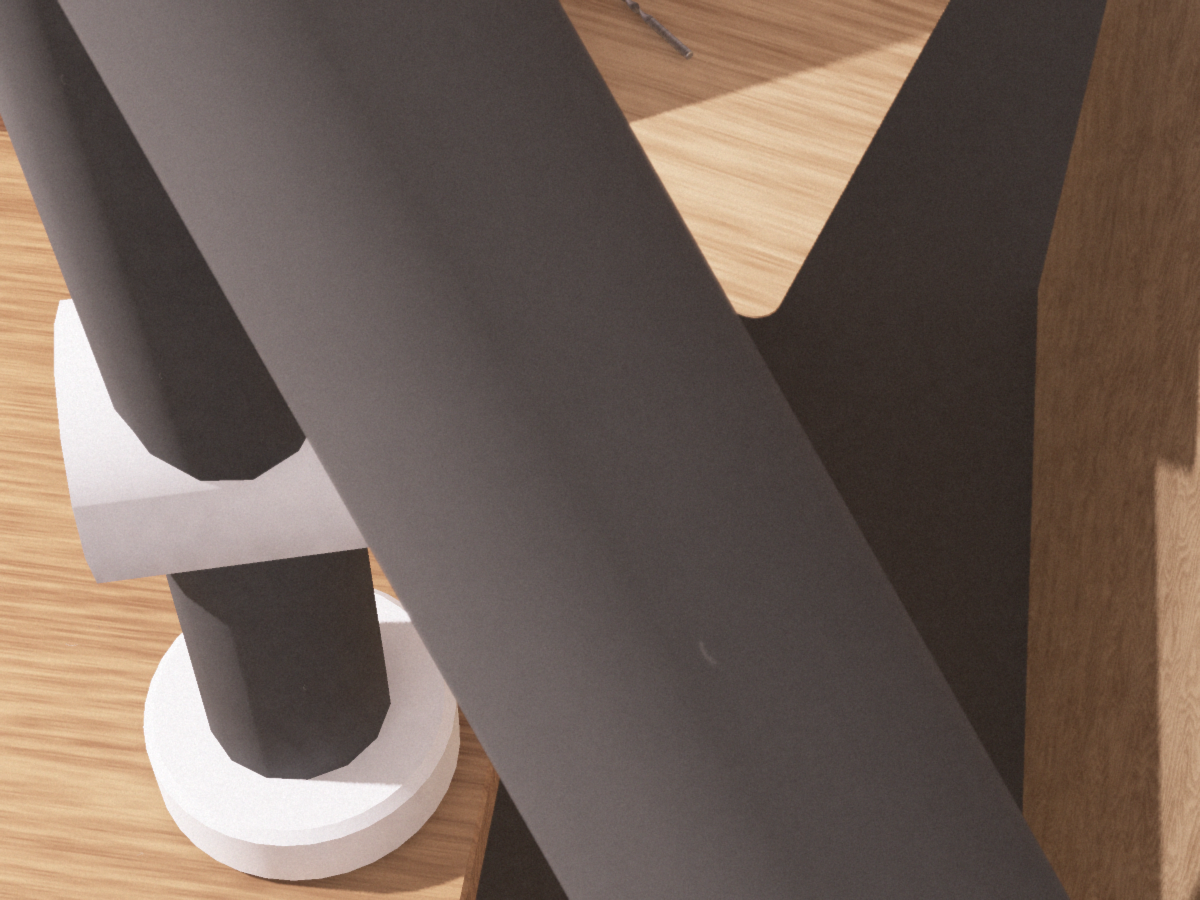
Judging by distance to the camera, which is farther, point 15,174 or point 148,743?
point 15,174

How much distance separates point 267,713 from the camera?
2.396 feet

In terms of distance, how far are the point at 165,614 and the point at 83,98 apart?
0.437 metres

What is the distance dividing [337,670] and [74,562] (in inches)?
7.64

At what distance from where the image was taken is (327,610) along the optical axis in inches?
27.36

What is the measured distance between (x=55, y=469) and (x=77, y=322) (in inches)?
11.29

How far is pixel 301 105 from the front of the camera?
29.8cm

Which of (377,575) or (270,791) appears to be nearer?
(270,791)

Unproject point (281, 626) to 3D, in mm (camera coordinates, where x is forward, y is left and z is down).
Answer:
(688, 104, 57)

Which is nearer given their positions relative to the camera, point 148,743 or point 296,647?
point 296,647

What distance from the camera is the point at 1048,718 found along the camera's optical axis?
160.3cm

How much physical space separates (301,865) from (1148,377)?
2.431 ft

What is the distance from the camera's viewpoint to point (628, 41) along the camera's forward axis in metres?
1.063

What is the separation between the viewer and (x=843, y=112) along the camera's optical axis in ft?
3.381

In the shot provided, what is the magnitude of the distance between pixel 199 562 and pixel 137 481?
0.129 ft

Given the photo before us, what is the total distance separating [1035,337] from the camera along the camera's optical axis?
6.569 feet

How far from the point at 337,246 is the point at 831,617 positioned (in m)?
0.089

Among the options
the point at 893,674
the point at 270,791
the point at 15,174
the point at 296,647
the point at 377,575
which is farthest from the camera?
the point at 15,174

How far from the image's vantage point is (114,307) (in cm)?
53.1

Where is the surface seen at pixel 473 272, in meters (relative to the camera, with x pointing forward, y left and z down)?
(0.298, 0.018, -0.025)

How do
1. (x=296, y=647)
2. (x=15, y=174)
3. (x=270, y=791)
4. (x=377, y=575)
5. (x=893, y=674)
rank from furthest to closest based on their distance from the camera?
1. (x=15, y=174)
2. (x=377, y=575)
3. (x=270, y=791)
4. (x=296, y=647)
5. (x=893, y=674)

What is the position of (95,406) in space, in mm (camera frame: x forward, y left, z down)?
(611, 146, -13)

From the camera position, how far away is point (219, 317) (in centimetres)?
53.3
